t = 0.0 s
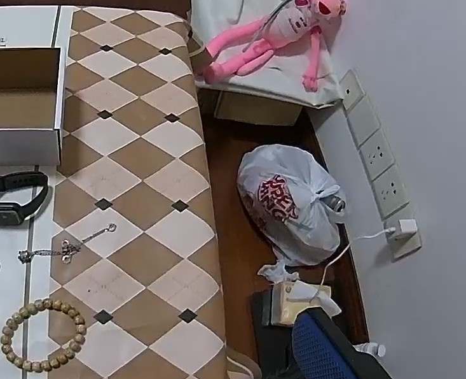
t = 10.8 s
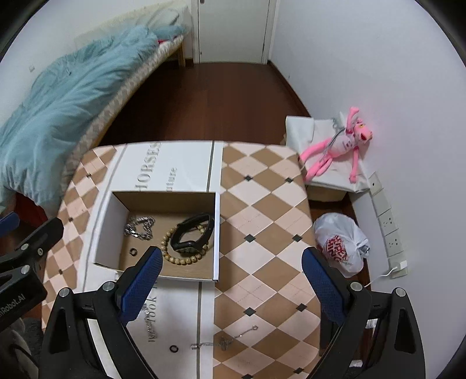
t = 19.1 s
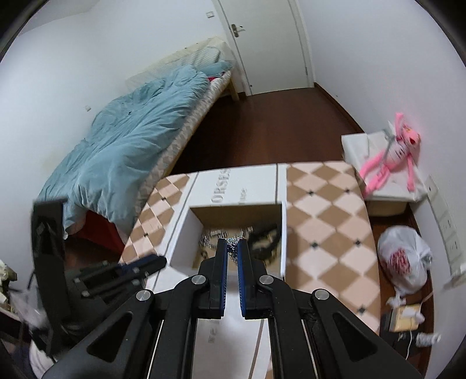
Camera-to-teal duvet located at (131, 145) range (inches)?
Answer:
20.9 in
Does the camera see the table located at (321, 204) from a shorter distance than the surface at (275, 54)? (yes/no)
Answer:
yes
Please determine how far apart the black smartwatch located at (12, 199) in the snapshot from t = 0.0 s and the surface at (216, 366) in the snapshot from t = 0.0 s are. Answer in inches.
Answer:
10.7 in
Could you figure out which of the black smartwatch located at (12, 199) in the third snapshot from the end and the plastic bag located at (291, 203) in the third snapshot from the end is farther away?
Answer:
the plastic bag
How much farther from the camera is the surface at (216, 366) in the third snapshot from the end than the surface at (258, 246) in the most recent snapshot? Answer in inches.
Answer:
2.0 in
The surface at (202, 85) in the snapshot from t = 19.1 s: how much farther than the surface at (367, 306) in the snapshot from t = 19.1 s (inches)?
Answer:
35.2 in
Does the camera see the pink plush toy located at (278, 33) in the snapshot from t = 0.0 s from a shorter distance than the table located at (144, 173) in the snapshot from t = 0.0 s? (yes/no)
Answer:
no
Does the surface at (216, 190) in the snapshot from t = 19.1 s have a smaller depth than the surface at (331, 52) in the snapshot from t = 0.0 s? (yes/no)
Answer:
yes
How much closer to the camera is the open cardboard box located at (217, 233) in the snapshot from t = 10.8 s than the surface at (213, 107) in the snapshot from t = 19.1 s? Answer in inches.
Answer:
75.3 in
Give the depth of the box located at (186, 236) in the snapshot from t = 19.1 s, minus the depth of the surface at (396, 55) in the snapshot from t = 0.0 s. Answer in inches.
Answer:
-16.9 in
